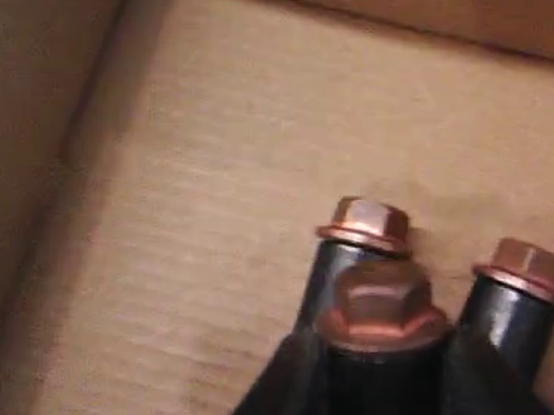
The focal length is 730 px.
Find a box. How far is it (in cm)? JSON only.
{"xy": [173, 45], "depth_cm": 16.6}
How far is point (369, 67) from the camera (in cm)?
16.5
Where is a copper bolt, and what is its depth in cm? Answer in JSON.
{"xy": [366, 223], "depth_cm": 14.3}
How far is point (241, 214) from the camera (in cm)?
15.8
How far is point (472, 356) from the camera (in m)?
0.108
